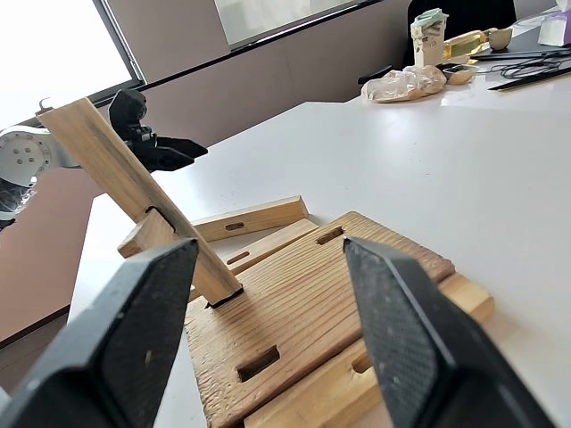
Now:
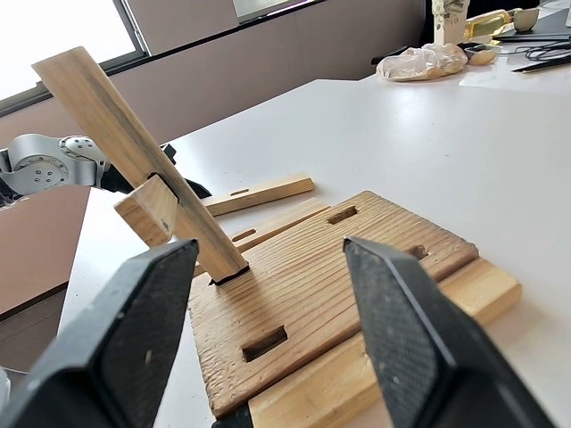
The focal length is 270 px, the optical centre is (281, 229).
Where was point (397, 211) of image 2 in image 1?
[380, 231]
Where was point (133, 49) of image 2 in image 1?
[129, 78]
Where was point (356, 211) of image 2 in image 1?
[342, 231]
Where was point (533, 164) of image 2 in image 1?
[507, 181]
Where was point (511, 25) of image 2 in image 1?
[487, 44]
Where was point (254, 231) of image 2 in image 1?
[248, 253]
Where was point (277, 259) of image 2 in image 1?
[270, 280]
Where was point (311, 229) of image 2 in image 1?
[301, 250]
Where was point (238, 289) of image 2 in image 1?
[233, 311]
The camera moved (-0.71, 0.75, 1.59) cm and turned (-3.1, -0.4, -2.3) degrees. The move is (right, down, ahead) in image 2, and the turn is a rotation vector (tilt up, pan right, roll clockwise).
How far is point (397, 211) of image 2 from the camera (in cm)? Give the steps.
In image 1: (380, 231)
Lens distortion: small
Corrected for the turn = (380, 231) rotated by (3.1, 0.4, 2.3) degrees = (382, 220)
Disparity in x = 382 − 397 = -15 px
Pixels from centre = 382 − 281 = 101 px
Depth = (focal length × move right − pixels from centre × move ahead) / disparity = (270 × (-0.71) − 101 × 1.59) / (-15) = (-191.7 − 160.59) / (-15) = -352.29 / (-15) = 23.5 cm
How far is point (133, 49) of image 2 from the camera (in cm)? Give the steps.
In image 1: (129, 78)
Lens distortion: small
Corrected for the turn = (129, 78) rotated by (3.1, 0.4, 2.3) degrees = (133, 53)
Disparity in y = 53 − 49 = 4 px, too small to triangulate
Estimated depth ≈ 116.3 cm
